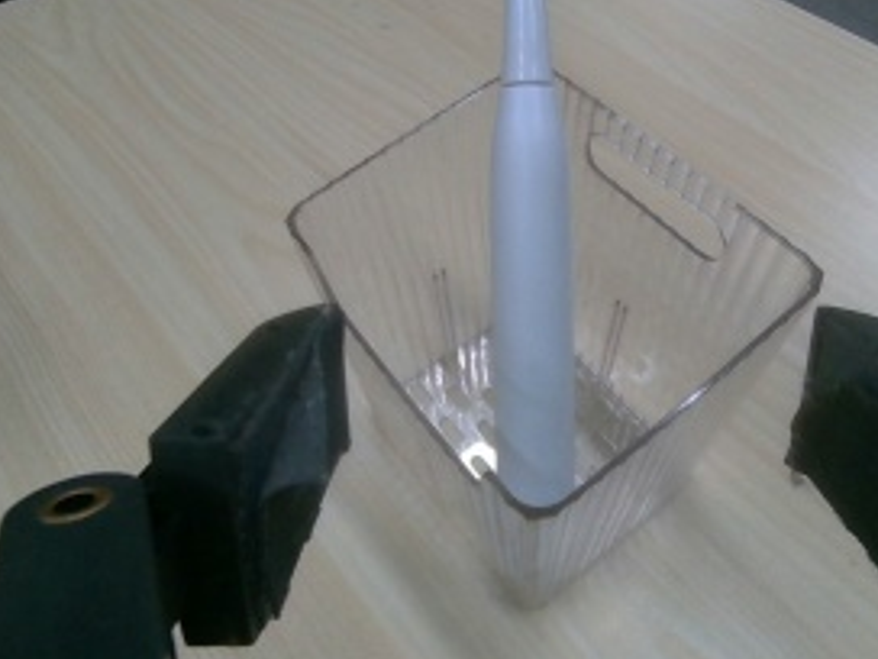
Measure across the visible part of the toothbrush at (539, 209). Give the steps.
True size ~ 2.2 cm
Opposite edges: (492, 210), (570, 209)
Apparent size = sqrt((570 - 492)**2 + (210 - 209)**2) = 78 px
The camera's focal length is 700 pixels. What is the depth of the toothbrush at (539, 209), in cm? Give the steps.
Depth = focal length * true size / apparent size = 700 * 2.2 / 78 = 19.7 cm
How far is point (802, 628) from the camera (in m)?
0.225
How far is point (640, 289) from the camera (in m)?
0.224
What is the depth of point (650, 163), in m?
0.192
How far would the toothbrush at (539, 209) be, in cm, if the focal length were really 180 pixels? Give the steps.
Depth = focal length * true size / apparent size = 180 * 2.2 / 78 = 5.1 cm
